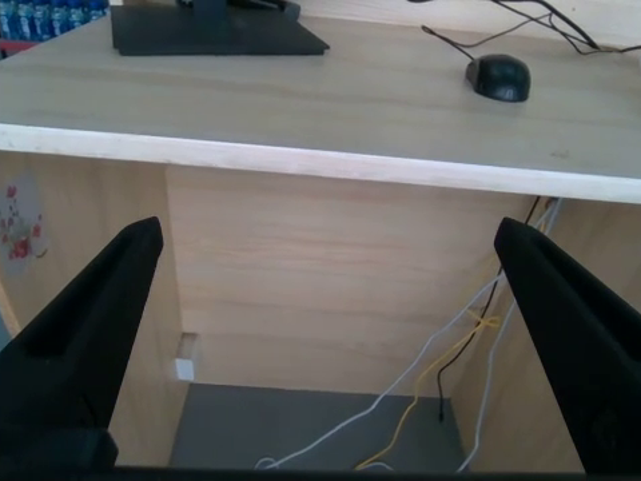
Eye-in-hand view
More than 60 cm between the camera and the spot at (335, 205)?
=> Yep
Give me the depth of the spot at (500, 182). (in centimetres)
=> Roughly 28.8 cm
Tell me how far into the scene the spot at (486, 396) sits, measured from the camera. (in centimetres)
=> Roughly 98.9 cm
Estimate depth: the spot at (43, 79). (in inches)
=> Roughly 12.5 in
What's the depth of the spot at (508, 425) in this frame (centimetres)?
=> Roughly 90.5 cm
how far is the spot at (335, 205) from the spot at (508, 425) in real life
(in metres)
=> Roughly 0.587 m
